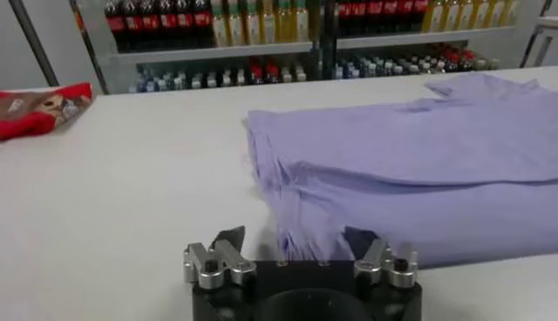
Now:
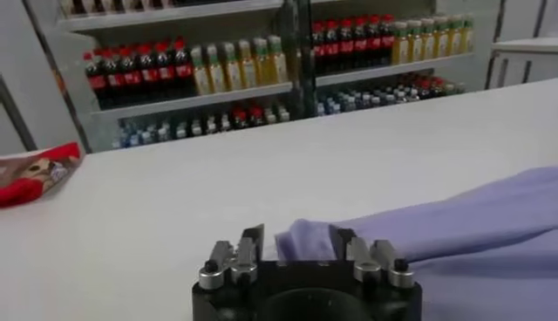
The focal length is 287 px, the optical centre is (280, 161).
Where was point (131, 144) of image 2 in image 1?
[146, 90]
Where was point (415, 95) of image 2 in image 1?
[441, 68]
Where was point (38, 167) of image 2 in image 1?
[52, 103]
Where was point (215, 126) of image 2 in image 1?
[230, 81]
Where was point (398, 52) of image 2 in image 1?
[429, 19]
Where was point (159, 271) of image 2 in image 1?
[148, 207]
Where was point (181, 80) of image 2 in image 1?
[199, 29]
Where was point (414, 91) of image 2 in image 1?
[441, 63]
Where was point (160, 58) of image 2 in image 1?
[179, 4]
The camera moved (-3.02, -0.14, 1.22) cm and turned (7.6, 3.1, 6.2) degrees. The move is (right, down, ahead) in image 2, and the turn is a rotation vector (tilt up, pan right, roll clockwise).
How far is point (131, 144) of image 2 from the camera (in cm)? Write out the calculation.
In image 1: (146, 90)
Lens distortion: small
With the camera's turn undone = (146, 90) rotated by (-7.6, -3.1, -6.2) degrees = (125, 144)
Disparity in x = 125 - 131 = -6 px, too small to triangulate
Estimated depth ≈ 127.4 cm
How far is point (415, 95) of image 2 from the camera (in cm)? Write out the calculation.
In image 1: (441, 68)
Lens distortion: small
With the camera's turn undone = (441, 68) rotated by (-7.6, -3.1, -6.2) degrees = (408, 96)
Disparity in x = 408 - 415 = -7 px, too small to triangulate
Estimated depth ≈ 148.5 cm
